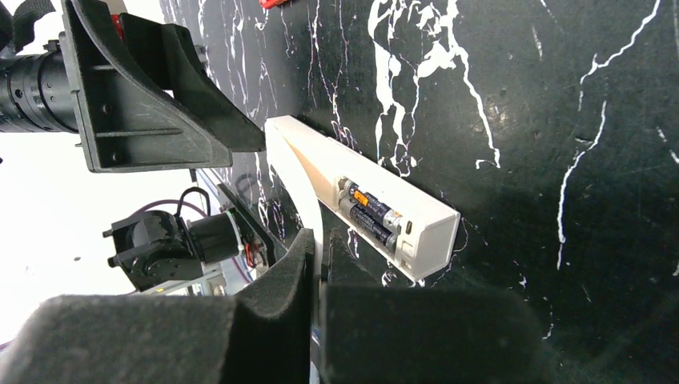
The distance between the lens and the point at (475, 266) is 15 centimeters.
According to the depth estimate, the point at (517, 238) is 12 centimeters from the camera.
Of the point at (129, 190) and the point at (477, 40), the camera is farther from the point at (129, 190).
